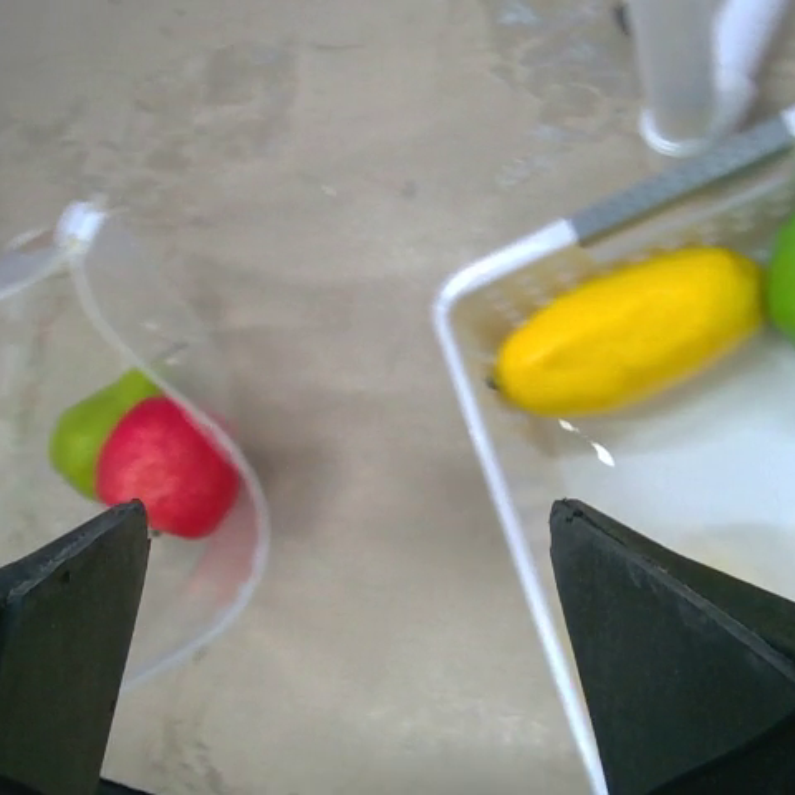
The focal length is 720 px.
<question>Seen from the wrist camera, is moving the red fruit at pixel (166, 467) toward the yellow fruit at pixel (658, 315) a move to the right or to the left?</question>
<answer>right</answer>
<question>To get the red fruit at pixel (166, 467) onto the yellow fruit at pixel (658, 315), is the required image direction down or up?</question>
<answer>up</answer>
